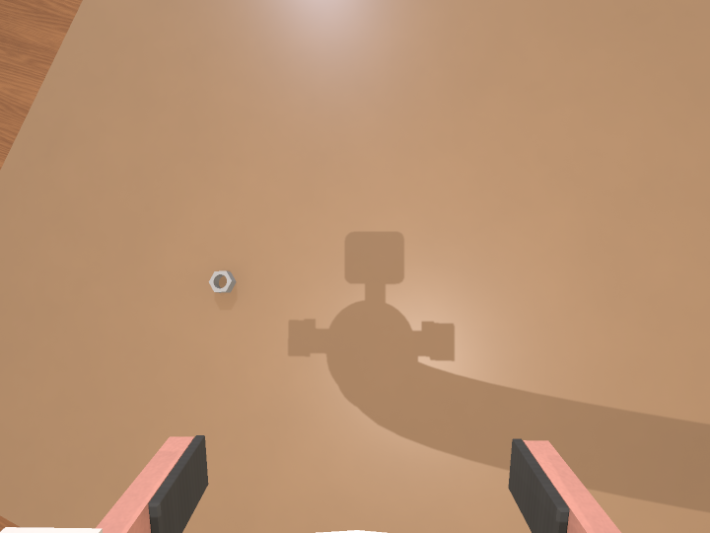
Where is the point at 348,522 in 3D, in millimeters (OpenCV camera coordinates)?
(-5, 213, 312)

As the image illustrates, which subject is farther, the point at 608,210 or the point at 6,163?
the point at 6,163

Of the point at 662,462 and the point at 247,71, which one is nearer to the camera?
the point at 662,462

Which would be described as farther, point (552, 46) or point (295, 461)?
point (552, 46)

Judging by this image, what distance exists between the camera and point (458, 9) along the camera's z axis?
14.33 inches

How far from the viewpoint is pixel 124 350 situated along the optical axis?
356 millimetres

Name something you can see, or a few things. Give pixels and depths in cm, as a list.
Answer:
- nut (216, 279): 34.9 cm

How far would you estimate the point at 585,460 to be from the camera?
11.73 inches

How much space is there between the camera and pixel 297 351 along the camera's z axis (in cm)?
33.7

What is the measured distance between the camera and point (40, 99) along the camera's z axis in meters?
0.41

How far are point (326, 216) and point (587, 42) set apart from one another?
287 mm

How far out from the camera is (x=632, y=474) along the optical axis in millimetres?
293

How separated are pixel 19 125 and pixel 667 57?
2.04 metres

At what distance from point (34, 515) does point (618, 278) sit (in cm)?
56.1

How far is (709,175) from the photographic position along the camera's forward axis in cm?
31.6

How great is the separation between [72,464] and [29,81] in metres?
1.85

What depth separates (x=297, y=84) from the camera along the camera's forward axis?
37.3cm

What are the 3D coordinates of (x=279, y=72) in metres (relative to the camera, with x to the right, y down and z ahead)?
(-0.076, -0.195, 0.377)
